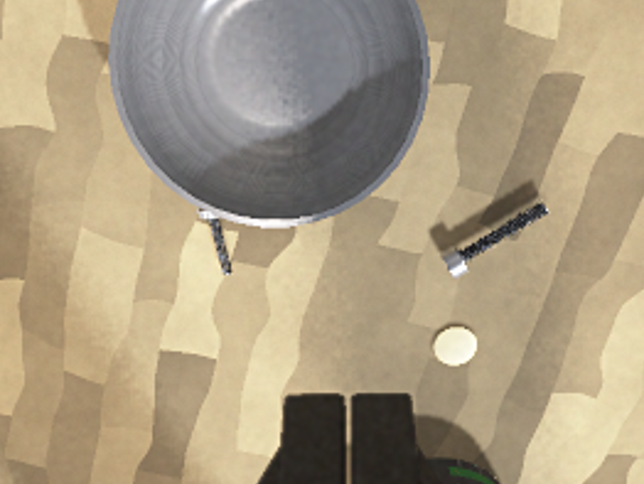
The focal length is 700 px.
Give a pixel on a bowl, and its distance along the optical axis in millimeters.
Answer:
[269,62], 302 millimeters

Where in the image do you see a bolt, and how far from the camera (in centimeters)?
[217,239], 32.6 centimeters

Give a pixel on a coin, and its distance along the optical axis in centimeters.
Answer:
[455,345], 35.5 centimeters

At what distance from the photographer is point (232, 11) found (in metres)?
0.295

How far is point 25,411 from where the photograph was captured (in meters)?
0.368

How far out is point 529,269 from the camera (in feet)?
1.122

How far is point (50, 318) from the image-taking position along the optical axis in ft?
1.144

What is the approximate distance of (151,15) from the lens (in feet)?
0.920

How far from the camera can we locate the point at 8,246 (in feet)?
1.099

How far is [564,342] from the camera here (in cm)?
35.7
